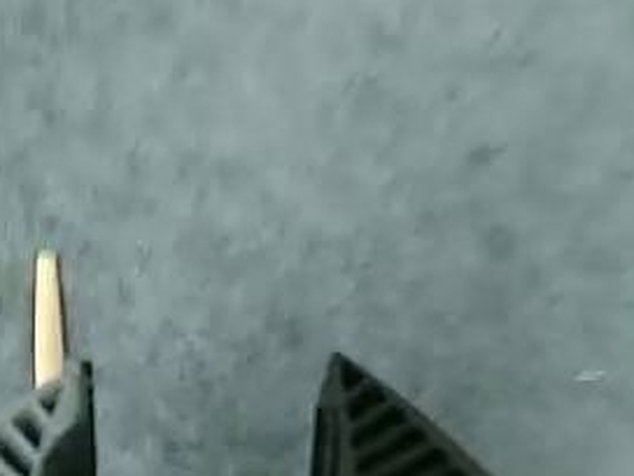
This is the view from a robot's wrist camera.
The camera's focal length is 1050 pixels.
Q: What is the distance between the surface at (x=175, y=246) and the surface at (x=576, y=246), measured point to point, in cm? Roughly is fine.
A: 10 cm
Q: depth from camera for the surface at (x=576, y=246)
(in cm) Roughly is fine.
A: 25 cm
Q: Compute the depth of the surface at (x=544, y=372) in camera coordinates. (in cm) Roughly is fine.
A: 24 cm
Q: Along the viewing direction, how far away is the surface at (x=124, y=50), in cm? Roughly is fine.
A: 23 cm
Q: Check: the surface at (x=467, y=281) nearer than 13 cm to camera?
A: no
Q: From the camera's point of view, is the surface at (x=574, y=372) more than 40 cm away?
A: no
